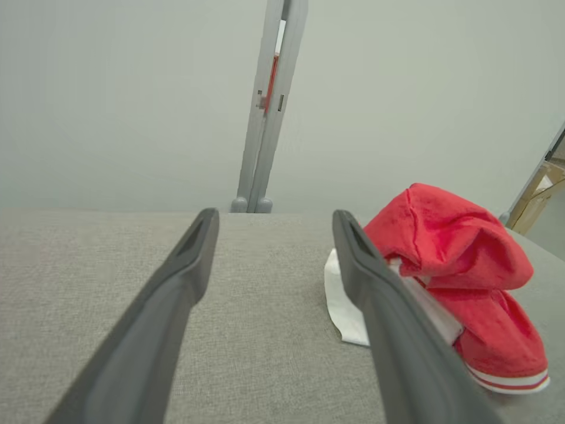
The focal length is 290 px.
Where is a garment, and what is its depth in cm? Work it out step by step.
Pixel: (454, 283)
Edge pixels: (447, 309), (523, 251)
Size in the image = √((523 − 447)² + (309 − 251)²) = 96 px
Physical size ≈ 7.4 cm
Depth = focal length × physical size / size in the image = 290 × 7.4 / 96 = 22.4 cm
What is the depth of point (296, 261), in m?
0.339
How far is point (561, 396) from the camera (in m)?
0.247
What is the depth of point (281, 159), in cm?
70.9
